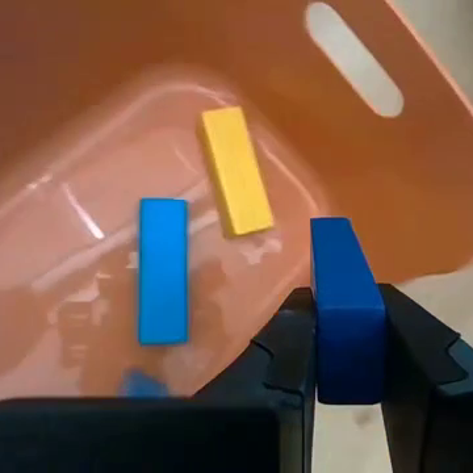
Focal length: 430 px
(1) To move the view from the yellow bar over to the blue block near 344,309, should the camera pan left or right?
Solution: right
(2) Suppose the yellow bar and the blue block near 344,309 switched positions. On which side of the yellow bar would the blue block near 344,309 then be, left or right?
Solution: left
(3) If someone wrongly assumed the yellow bar and the blue block near 344,309 were equally far from the camera, would they overestimate or underestimate how big the yellow bar is compared with the blue block near 344,309?
Solution: underestimate
(4) Does the yellow bar fail to be farther from the lens than the blue block near 344,309?
Solution: no
